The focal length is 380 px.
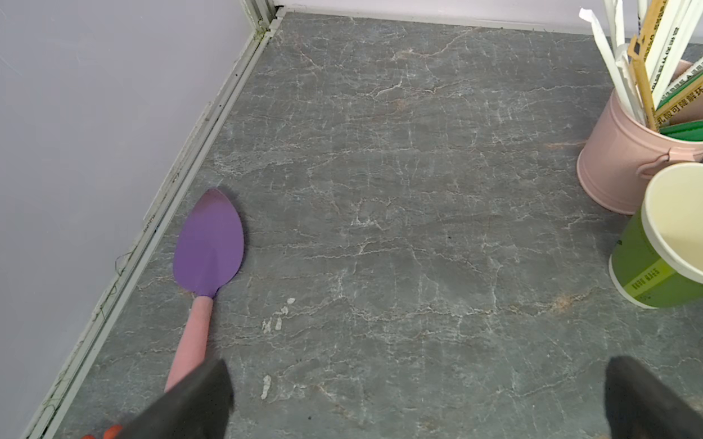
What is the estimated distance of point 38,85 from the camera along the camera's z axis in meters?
0.385

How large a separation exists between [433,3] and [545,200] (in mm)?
342

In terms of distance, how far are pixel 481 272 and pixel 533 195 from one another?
0.334ft

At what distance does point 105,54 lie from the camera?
1.414 feet

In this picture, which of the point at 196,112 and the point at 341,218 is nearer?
the point at 341,218

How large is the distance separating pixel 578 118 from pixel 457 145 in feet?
0.494

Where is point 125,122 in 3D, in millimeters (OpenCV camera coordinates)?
(-255, -108, 469)

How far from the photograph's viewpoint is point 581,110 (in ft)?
1.362

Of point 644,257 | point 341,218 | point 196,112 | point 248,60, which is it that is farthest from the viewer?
point 248,60

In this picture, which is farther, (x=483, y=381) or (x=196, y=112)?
(x=196, y=112)

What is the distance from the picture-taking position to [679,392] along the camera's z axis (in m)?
0.290

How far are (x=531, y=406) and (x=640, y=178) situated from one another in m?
0.207

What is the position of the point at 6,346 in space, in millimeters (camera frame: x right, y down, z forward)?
(-308, 103, 415)

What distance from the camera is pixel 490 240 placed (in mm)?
375

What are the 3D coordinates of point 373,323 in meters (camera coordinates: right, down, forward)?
(0.023, 0.088, 0.366)

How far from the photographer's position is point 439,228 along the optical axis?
0.391 meters

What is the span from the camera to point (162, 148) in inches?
20.70

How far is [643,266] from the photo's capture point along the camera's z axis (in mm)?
271

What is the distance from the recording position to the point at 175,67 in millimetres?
516

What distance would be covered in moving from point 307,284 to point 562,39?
0.450 m

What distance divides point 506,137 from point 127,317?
1.425ft

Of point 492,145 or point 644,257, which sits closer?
point 644,257

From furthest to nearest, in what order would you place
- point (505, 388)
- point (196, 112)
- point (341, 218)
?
point (196, 112) > point (341, 218) > point (505, 388)
